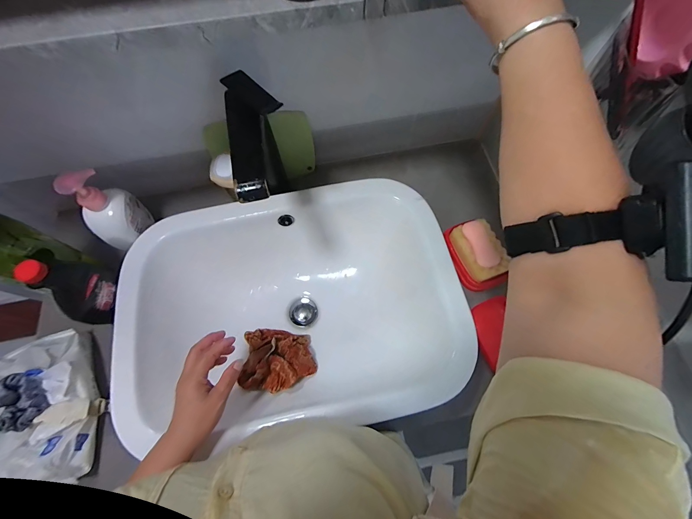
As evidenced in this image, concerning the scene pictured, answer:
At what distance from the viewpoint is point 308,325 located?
61.7 centimetres

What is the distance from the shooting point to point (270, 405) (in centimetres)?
47.4

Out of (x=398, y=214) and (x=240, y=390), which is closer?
(x=240, y=390)

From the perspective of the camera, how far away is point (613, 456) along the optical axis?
0.465 ft

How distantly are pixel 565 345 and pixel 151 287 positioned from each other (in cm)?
59.8

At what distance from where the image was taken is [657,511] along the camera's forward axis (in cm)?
13.1

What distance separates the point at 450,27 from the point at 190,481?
665mm

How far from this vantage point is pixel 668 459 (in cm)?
14.1

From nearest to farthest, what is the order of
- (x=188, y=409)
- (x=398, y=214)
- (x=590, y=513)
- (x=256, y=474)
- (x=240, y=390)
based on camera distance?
(x=590, y=513) < (x=256, y=474) < (x=188, y=409) < (x=240, y=390) < (x=398, y=214)

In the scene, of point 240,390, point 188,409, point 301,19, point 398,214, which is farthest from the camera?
point 398,214

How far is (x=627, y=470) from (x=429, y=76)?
1.913ft

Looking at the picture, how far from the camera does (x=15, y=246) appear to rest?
0.418m

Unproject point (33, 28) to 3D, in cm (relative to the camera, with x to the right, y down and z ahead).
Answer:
(-28.0, -20.8, 26.7)

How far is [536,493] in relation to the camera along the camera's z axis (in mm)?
146

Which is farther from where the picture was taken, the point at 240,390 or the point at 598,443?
the point at 240,390

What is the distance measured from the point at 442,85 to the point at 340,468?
599 mm

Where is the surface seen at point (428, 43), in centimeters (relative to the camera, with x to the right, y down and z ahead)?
(13.7, -35.7, 49.0)

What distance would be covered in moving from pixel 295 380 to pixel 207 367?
0.152 meters

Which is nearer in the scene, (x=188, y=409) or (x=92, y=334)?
(x=188, y=409)

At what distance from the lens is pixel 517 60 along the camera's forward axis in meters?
0.214

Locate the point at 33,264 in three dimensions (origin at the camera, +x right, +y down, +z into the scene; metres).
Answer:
(-0.410, 0.007, 0.391)

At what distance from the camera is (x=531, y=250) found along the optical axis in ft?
0.739

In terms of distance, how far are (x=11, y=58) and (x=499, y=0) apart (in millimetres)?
430
